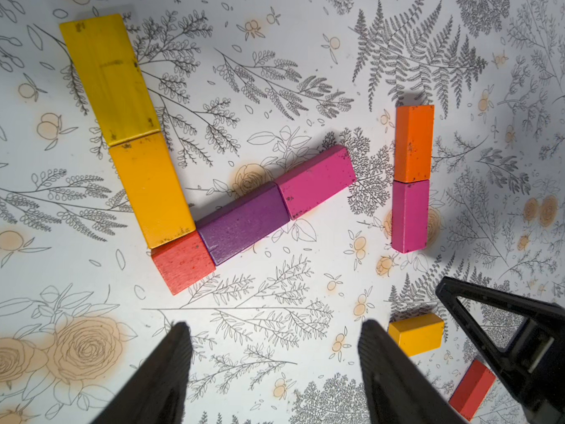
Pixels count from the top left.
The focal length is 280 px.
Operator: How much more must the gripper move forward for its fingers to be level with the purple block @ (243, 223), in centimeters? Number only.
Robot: 9.2
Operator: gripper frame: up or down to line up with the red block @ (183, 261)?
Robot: down
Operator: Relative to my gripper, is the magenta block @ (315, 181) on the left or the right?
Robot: right
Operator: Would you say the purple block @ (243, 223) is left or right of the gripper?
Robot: left
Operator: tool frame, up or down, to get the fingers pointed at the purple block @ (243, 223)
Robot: down
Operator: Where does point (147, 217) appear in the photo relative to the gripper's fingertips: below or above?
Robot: above
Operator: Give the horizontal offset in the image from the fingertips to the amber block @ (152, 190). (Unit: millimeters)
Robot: left 69
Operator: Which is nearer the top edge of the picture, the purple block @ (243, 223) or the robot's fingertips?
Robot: the purple block @ (243, 223)
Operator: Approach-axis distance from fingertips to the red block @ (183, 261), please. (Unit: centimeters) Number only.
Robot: 7.2
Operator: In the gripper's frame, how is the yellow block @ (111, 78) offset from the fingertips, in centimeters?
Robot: left 8.5 / up 6.4 / forward 9.1
